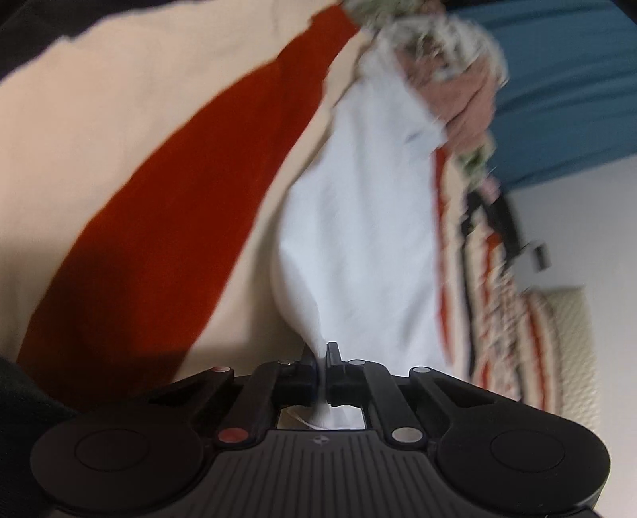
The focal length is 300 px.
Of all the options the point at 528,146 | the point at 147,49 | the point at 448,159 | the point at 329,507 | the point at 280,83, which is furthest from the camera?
the point at 528,146

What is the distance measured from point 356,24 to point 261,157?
1.620ft

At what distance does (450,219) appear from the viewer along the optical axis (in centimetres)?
56.9

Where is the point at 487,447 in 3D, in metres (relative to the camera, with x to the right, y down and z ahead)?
(0.037, 0.038, 0.050)

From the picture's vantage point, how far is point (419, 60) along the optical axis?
3.071 ft

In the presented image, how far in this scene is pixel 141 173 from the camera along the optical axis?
0.128 m

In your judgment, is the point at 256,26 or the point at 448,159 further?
the point at 448,159

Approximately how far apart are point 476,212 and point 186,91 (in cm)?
81.2

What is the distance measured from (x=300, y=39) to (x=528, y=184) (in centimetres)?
227.1

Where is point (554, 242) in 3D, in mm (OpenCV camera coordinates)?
(1541, -224, 1508)

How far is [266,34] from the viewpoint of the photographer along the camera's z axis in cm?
22.0

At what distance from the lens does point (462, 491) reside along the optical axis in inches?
1.60

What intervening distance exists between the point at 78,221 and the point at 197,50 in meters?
0.153

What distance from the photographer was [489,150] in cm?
146.1

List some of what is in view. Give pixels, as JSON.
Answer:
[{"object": "white garment", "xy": [358, 239]}]

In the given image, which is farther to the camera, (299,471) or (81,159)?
(81,159)

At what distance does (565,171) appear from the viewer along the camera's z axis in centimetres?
155.8

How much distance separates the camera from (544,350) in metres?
1.079
